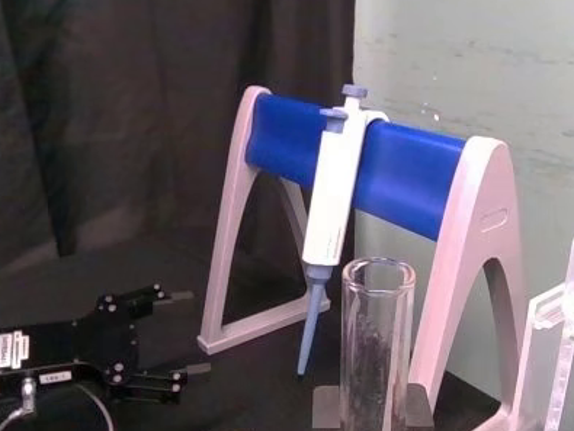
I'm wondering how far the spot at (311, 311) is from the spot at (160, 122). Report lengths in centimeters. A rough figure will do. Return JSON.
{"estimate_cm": 51}

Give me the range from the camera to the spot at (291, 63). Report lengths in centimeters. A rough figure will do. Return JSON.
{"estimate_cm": 90}

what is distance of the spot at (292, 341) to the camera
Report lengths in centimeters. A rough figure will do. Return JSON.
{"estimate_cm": 64}

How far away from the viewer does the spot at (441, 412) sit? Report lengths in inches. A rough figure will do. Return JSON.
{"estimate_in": 21}

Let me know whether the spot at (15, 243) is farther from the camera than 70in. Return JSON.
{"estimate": false}

